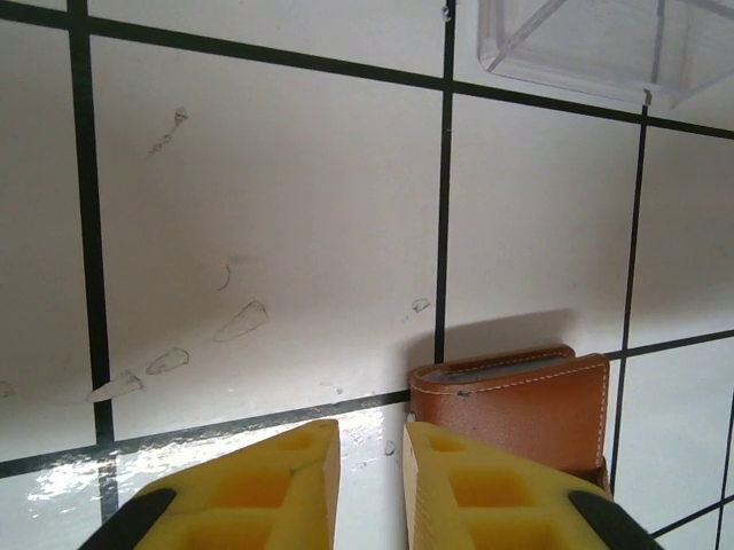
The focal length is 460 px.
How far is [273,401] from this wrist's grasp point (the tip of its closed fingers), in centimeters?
4.6

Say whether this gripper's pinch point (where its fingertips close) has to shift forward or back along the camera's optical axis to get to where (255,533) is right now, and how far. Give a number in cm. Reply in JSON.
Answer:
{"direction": "back", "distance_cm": 3.7}

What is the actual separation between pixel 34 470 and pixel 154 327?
42 mm

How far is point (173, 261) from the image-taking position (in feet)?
0.373

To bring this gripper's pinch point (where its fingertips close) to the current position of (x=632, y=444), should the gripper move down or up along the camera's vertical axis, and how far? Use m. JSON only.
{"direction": "down", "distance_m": 0.044}

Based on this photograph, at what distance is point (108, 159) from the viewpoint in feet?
0.344

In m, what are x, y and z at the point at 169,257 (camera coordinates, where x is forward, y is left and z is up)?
(0.113, 0.049, 0.005)

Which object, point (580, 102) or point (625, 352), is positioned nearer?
point (580, 102)

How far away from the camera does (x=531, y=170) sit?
163 millimetres

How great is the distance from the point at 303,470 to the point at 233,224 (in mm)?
71

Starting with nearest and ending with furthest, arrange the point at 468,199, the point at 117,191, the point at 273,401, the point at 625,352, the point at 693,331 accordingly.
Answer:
the point at 117,191, the point at 273,401, the point at 468,199, the point at 625,352, the point at 693,331

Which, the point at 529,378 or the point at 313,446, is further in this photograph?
the point at 529,378

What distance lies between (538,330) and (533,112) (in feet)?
0.264

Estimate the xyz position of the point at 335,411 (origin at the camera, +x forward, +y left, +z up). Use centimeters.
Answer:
(13.9, 0.9, -4.1)

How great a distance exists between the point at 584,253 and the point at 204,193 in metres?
0.144

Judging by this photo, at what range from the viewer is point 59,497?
109mm

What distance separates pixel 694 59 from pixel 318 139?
18.1cm

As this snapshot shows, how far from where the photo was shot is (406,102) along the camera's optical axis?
0.137m

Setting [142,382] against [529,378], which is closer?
[142,382]

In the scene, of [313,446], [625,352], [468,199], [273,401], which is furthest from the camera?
[625,352]

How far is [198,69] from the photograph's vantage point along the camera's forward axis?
4.37 inches

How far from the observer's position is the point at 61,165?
0.101 meters

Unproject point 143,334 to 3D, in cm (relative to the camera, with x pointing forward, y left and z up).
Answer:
(11.3, 5.5, -1.4)

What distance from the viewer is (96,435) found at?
0.111m

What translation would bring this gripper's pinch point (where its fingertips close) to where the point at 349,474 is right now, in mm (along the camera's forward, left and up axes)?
(51, 6, -29)

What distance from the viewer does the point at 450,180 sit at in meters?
0.148

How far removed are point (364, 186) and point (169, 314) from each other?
2.54 inches
